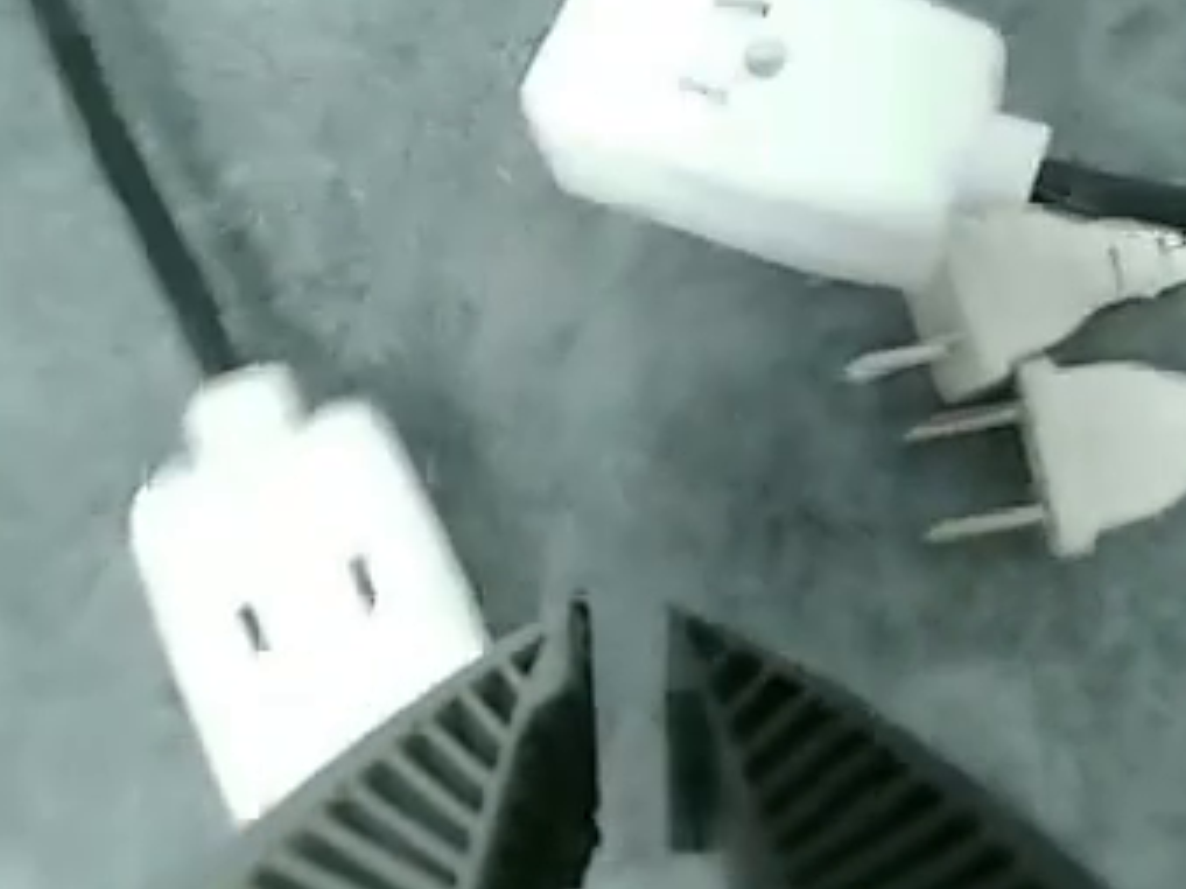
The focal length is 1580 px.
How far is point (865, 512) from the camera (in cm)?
19.3
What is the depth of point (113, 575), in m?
0.179
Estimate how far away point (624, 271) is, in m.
0.193
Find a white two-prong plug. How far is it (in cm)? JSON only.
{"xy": [1124, 439], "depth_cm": 18.4}
